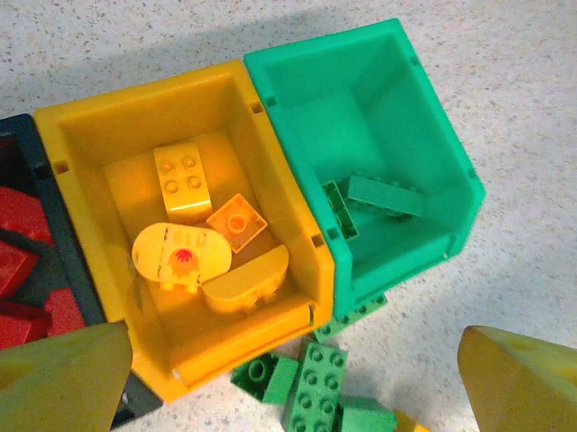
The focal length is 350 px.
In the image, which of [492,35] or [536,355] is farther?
[492,35]

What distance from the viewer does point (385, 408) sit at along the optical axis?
256 millimetres

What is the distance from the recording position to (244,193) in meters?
0.28

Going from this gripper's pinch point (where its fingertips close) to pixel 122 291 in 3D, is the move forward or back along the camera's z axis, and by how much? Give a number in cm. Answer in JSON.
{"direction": "forward", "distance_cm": 8.9}

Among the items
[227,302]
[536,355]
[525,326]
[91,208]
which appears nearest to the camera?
[536,355]

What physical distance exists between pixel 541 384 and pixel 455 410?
27.6cm

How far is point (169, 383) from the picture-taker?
0.20m

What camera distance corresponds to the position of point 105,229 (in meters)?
0.20

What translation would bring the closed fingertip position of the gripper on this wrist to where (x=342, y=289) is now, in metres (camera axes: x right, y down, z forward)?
(0.033, 0.013, 0.132)

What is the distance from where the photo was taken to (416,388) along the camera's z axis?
0.28m

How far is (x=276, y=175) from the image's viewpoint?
0.694 feet

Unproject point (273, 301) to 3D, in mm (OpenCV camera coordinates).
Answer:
(-11, 61, 250)

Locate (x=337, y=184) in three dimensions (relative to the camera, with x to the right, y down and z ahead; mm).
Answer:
(40, -25, 290)

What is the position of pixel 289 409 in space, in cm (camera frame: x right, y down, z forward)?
(0.1, 13.7, 24.6)

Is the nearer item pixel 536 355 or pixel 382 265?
pixel 536 355

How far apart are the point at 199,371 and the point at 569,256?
0.36 meters

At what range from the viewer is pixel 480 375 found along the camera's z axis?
0.08m

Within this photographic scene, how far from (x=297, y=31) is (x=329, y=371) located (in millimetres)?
291

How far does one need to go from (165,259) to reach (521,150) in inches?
13.91

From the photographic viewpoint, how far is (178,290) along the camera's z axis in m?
0.25

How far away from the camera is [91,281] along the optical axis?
7.00 inches

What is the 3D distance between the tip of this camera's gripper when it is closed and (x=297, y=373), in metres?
0.18

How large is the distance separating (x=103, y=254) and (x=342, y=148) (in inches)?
8.05

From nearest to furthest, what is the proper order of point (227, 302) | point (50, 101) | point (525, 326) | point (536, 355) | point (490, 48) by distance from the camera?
1. point (536, 355)
2. point (227, 302)
3. point (50, 101)
4. point (525, 326)
5. point (490, 48)

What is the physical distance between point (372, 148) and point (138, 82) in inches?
7.99

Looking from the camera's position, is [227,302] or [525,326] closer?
[227,302]

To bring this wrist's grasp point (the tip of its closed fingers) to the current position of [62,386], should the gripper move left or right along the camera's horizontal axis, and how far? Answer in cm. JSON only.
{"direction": "left", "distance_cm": 4.6}
